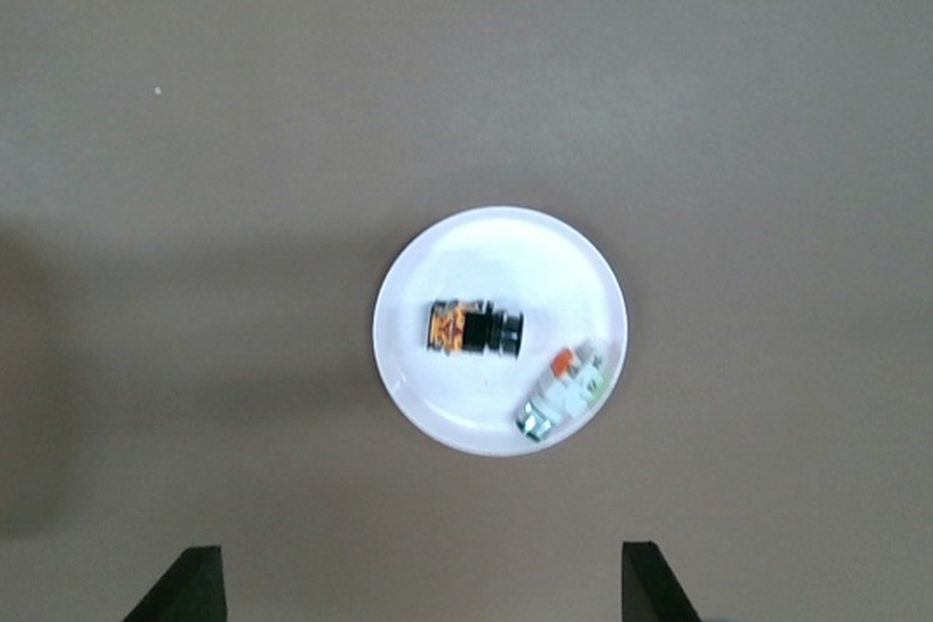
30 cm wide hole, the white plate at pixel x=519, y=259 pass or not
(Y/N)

Y

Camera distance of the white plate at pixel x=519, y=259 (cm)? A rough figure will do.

50 cm

